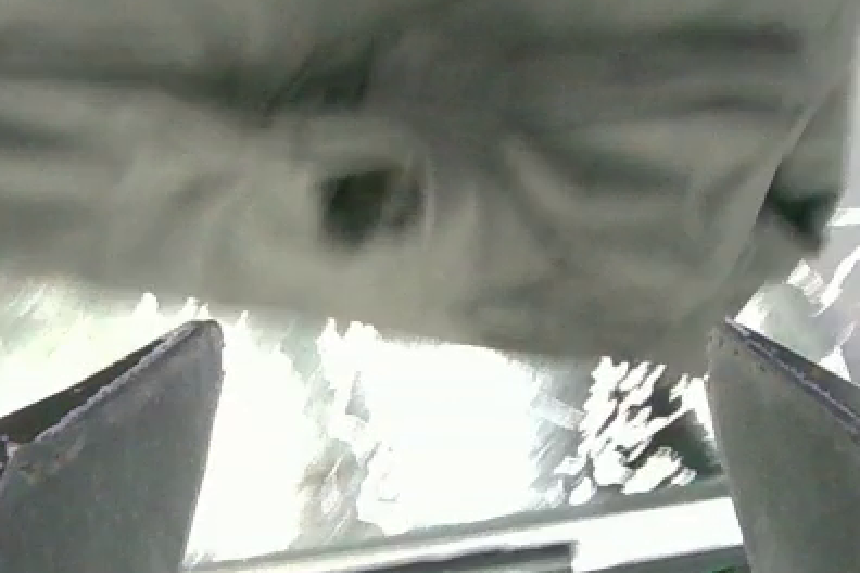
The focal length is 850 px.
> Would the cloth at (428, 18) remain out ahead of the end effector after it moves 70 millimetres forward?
yep
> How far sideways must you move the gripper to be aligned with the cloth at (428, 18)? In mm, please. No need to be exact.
10 millimetres left
